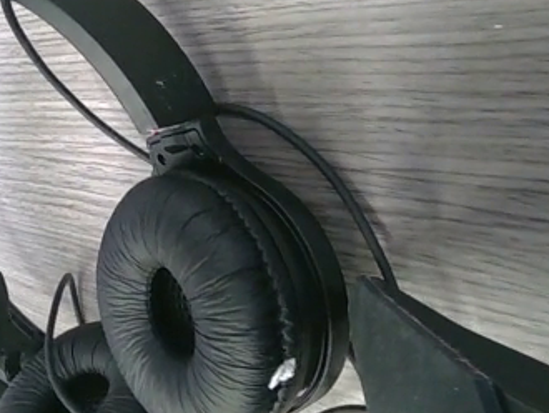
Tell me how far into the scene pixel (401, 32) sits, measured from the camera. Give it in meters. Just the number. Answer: 0.138
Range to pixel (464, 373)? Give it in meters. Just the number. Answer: 0.094
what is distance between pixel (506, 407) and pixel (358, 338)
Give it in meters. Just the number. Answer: 0.067
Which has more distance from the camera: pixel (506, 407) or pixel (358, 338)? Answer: pixel (358, 338)
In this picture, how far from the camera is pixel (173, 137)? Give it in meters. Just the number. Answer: 0.147
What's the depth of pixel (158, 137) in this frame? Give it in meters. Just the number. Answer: 0.146
